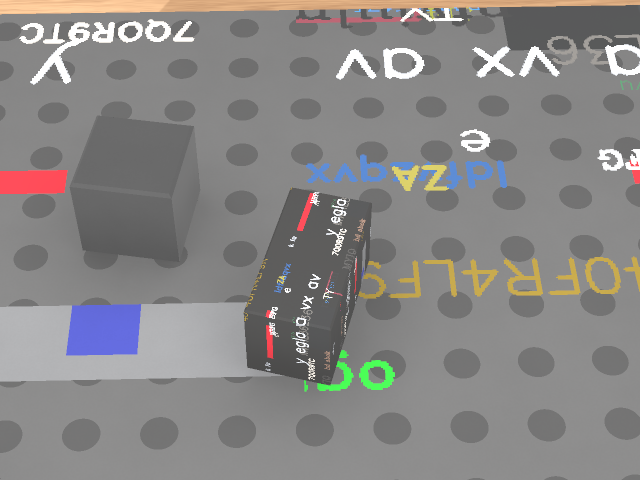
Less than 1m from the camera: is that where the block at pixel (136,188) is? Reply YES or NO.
YES.
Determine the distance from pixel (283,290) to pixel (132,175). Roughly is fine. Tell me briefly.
As the crow flies, pixel (283,290) to pixel (132,175) is 0.09m.
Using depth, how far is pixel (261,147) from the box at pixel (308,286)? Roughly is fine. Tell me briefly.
Straight-line distance, pixel (261,147) to the box at pixel (308,286): 0.12m.
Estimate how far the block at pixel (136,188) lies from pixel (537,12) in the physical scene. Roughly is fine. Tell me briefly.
The distance of pixel (537,12) from the block at pixel (136,188) is about 0.26m.
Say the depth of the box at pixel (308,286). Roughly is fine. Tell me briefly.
The depth of the box at pixel (308,286) is 0.51m.
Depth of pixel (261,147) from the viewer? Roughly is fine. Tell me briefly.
The camera sees pixel (261,147) at a depth of 0.62m.
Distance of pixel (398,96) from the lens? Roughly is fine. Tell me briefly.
Pixel (398,96) is at a depth of 0.64m.
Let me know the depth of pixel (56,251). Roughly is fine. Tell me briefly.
Pixel (56,251) appears at a camera distance of 0.58m.
